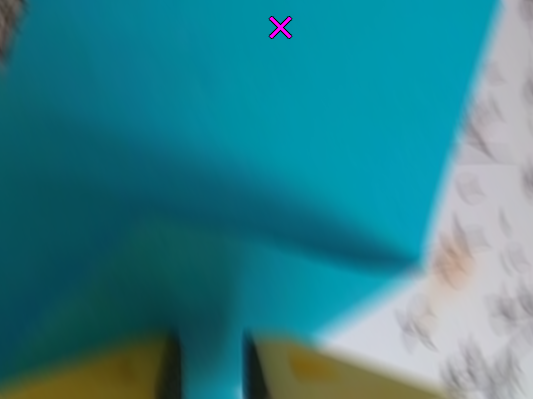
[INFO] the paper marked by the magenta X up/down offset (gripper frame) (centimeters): 3.5 up
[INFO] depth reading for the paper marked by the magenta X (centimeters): 12.5
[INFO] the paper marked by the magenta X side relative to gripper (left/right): right
